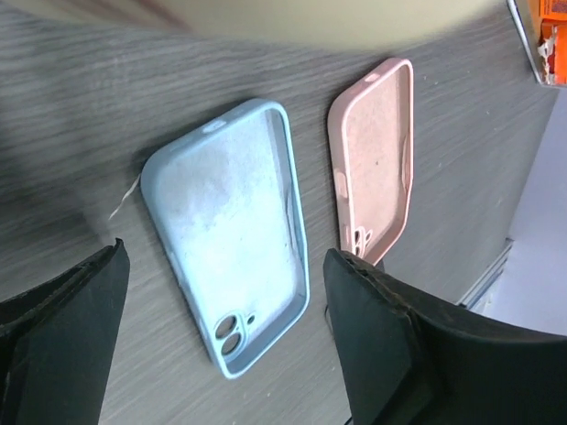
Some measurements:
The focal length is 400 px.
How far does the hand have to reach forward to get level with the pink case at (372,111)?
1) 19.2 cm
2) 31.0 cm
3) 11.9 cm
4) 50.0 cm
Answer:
3)
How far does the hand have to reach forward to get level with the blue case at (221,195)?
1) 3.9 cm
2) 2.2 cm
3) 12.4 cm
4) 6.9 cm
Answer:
1)
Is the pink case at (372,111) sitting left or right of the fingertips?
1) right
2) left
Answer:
1)
